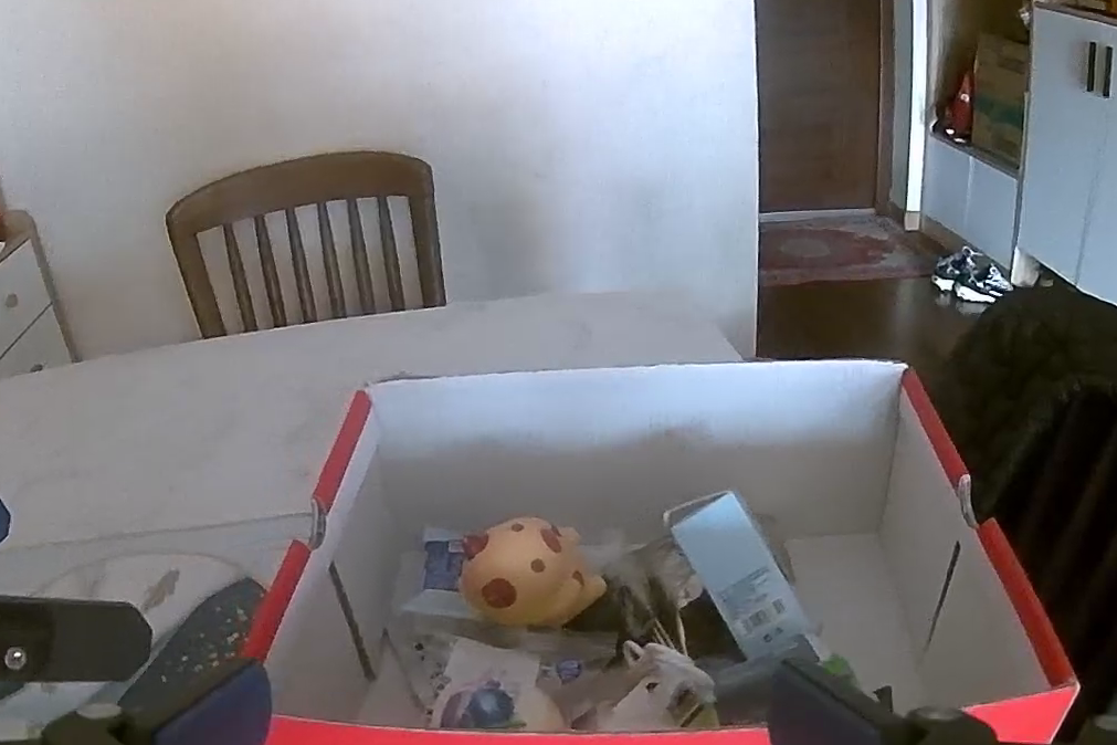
Where should a robot be, right or left of the grey-blue carton at (x=735, y=566), to push it away from the side edge of the picture it's nearest?
Right
To line the wooden chair at (x=309, y=240) up vertically with the yellow spotted toy at (x=525, y=577) in the picture, must the wooden chair at (x=309, y=240) slide to the right?
Yes
If you numbered the wooden chair at (x=309, y=240) and the yellow spotted toy at (x=525, y=577) from right to left, which would get number 1: the wooden chair at (x=309, y=240) or the yellow spotted toy at (x=525, y=577)?
The yellow spotted toy
If the wooden chair at (x=309, y=240) were perfectly sharp in this shot, would any blur on the yellow spotted toy at (x=525, y=577) come from it being behind the focus or in front of the focus?
In front of the focus
Imagine arms parked at each side of the frame. Which arm, left or right, would need to stretch more to reach the grey-blue carton at (x=735, y=566)?
Left
